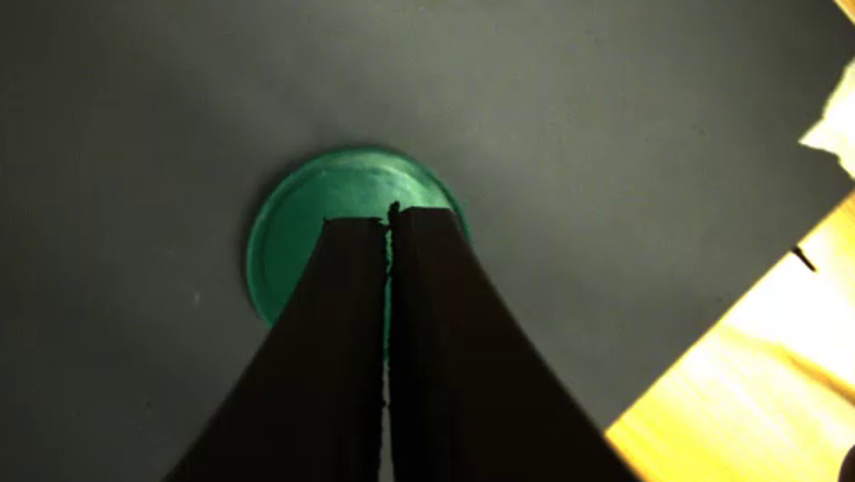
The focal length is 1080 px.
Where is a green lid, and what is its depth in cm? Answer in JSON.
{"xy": [279, 228], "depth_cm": 35.9}
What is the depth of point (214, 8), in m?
0.35
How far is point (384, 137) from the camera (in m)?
0.36
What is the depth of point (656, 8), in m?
0.37
